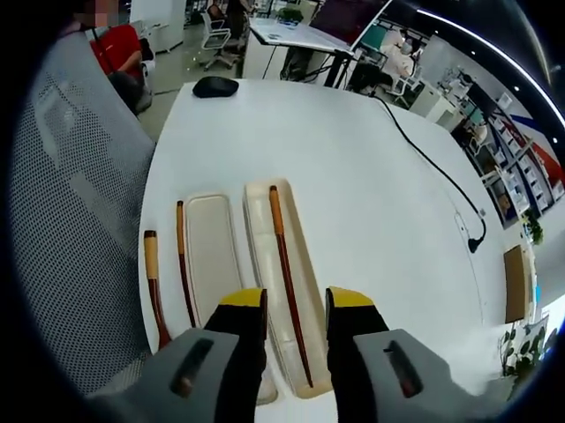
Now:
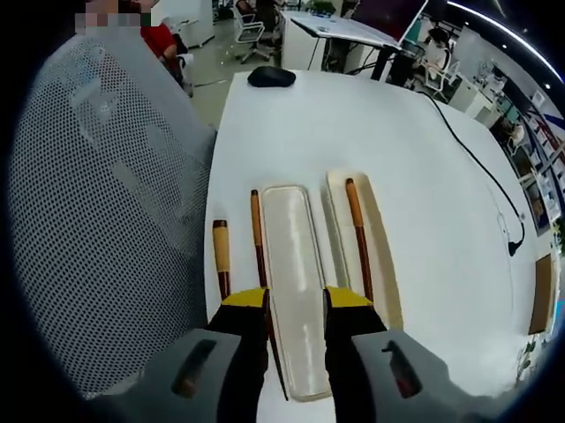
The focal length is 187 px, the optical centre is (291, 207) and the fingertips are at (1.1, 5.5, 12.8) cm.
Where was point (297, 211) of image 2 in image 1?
[219, 220]
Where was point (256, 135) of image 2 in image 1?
[191, 146]
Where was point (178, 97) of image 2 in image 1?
[121, 111]
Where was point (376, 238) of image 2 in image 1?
[298, 245]
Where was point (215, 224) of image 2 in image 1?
[146, 234]
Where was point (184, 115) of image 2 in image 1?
[126, 128]
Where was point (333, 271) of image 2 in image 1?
[252, 278]
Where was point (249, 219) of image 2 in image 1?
[174, 229]
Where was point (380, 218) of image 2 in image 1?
[300, 224]
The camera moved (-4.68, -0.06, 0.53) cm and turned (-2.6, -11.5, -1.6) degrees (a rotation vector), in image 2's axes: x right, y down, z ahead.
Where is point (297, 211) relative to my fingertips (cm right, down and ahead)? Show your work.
In image 1: (219, 220)
Lens distortion: too large to triangulate
Estimated depth ≈ 20.4 cm
Right of the camera = (x − centre x) × depth ÷ focal length = (297 − 291) × 20.4 ÷ 187 = 0.7 cm
Down from the camera = (y − centre y) × depth ÷ focal length = (211 − 207) × 20.4 ÷ 187 = 0.4 cm
From the fingertips = (right, down, depth) − fingertips = (0.7, 0.4, 20.4) − (1.1, 5.5, 12.8) = (-0.4, -5.1, 7.6) cm
Between the fingers? no
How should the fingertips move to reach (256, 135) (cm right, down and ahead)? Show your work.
In image 1: (191, 146)
Lens distortion: too large to triangulate
Estimated depth ≈ 25.6 cm
Right of the camera ≈ -5.1 cm
Down from the camera ≈ -10.6 cm
From the fingertips = (right, down, depth) − fingertips = (-5.1, -10.6, 25.6) − (1.1, 5.5, 12.8) = (-6.2, -16.1, 12.8) cm
Between the fingers? no
